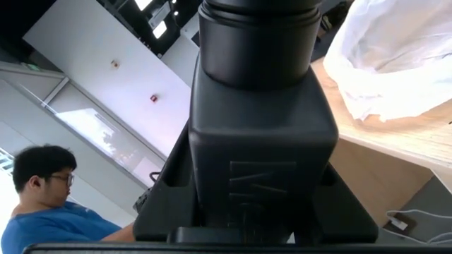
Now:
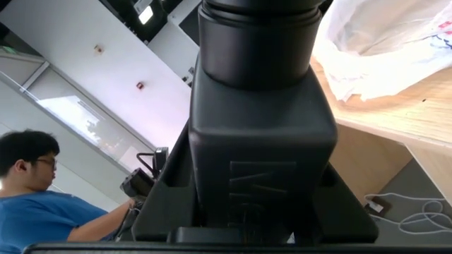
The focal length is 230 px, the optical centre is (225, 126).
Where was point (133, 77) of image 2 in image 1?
[147, 90]
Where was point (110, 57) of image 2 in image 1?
[125, 71]
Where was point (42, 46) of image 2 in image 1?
[62, 63]
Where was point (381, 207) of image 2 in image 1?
[405, 225]
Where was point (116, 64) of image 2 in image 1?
[131, 77]
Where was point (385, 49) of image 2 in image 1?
[404, 65]
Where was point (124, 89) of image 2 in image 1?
[138, 101]
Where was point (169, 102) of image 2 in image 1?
[182, 114]
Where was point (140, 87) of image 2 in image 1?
[153, 100]
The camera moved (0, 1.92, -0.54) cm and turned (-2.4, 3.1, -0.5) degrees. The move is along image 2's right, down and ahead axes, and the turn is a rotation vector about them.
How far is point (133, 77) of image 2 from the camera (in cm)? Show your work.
Same point in image 1: (147, 90)
Lens distortion: small
With the camera's turn undone = (147, 90) rotated by (2.4, -3.1, 0.5) degrees = (133, 78)
Parallax in y = 78 - 77 = 1 px, too small to triangulate
Depth by eye ≈ 349.9 cm
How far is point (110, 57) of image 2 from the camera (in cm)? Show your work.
Same point in image 1: (125, 71)
Lens distortion: small
With the camera's turn undone = (125, 71) rotated by (2.4, -3.1, 0.5) degrees = (109, 58)
Parallax in x = 109 - 110 = -1 px, too small to triangulate
Depth by eye ≈ 337.9 cm
